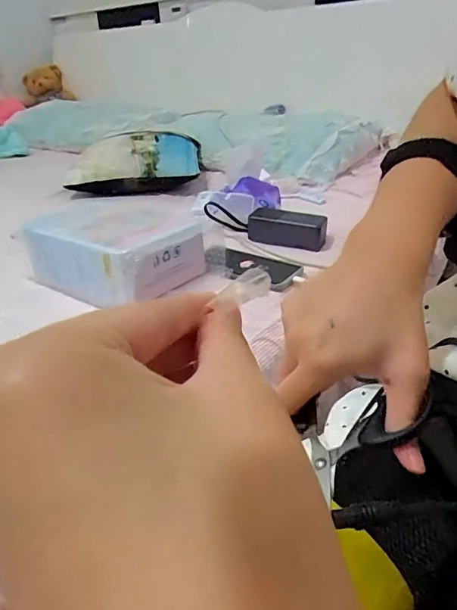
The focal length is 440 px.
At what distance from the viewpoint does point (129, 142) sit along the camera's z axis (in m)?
1.01

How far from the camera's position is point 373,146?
3.791 ft

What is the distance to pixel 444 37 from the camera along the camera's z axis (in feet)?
3.71

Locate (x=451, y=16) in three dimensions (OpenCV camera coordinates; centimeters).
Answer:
(56.3, -73.0, 110.3)

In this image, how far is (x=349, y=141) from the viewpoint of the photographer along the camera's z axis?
1.05 meters

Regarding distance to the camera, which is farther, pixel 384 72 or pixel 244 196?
pixel 384 72

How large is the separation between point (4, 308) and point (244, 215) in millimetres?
432

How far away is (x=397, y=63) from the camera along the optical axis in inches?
46.28

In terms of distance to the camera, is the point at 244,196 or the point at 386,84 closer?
the point at 244,196

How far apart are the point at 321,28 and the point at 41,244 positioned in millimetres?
1060

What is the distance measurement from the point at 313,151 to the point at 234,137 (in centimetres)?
31.9

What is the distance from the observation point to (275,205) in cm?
85.5

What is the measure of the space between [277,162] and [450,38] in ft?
1.90

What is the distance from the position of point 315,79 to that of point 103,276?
99.6 cm

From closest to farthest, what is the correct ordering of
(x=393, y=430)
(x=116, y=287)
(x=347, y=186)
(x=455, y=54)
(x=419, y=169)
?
(x=393, y=430)
(x=419, y=169)
(x=116, y=287)
(x=347, y=186)
(x=455, y=54)

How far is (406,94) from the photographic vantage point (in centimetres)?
118.9

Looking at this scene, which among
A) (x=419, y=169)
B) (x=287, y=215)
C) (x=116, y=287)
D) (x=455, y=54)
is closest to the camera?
(x=419, y=169)

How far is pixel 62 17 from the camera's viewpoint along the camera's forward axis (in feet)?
6.14

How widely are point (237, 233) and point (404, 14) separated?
83.1 cm

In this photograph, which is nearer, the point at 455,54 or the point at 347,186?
the point at 347,186

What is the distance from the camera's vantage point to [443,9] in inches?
43.12

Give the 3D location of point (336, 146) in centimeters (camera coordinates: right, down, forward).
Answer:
(25.7, -37.7, 103.8)

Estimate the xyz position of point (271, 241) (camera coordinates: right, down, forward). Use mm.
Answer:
(73, -110, 749)
